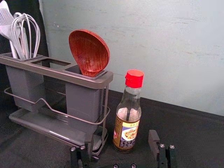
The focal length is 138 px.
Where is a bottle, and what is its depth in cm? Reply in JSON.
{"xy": [128, 116], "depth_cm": 24.4}
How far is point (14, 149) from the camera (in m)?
0.263
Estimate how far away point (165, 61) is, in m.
0.714
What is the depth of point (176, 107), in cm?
45.3
